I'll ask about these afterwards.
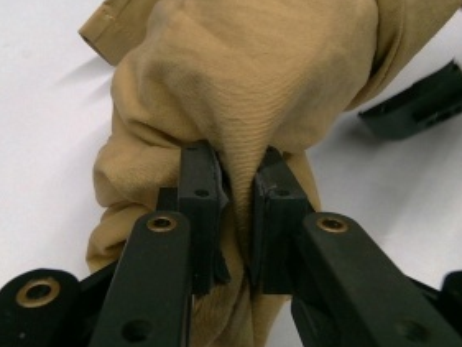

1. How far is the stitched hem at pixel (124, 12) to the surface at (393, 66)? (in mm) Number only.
145
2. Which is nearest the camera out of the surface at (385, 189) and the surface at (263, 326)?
surface at (263, 326)
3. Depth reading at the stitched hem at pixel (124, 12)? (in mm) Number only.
193
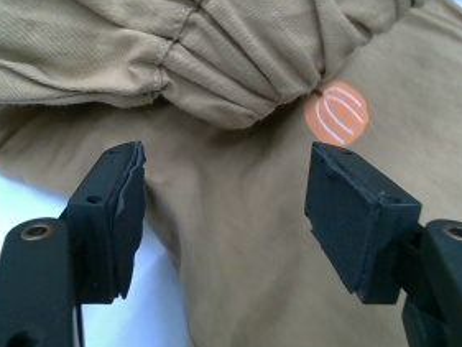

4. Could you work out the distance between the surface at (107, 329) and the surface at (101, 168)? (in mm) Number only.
60
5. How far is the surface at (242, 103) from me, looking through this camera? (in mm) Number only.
110
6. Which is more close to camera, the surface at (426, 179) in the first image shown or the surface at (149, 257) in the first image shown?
surface at (149, 257) in the first image shown
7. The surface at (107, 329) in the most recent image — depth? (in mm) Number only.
113
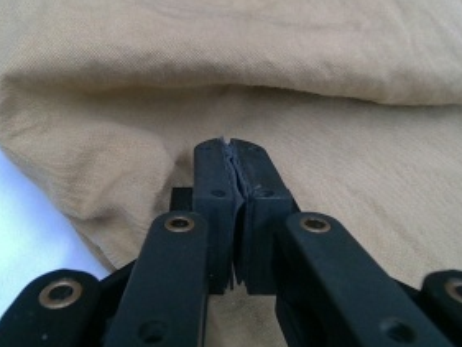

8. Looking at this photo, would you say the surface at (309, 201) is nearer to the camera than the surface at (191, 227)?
No.
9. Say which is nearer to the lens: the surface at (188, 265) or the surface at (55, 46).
surface at (188, 265)
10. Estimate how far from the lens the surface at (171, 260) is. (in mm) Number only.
61
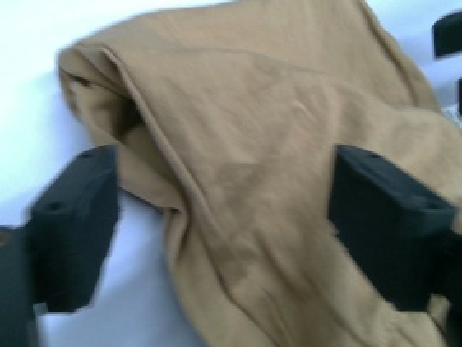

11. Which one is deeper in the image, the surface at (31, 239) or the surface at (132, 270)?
surface at (132, 270)
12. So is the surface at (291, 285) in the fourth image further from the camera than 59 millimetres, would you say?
Yes.
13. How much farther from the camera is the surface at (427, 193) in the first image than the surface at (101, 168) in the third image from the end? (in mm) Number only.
93
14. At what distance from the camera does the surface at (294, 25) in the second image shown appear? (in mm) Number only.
98
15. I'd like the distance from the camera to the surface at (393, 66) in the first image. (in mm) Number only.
121
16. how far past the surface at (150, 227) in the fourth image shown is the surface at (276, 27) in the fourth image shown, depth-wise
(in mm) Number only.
74
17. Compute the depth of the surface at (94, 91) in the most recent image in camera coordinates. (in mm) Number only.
123
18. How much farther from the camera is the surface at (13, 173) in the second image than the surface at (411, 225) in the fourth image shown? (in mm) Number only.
53
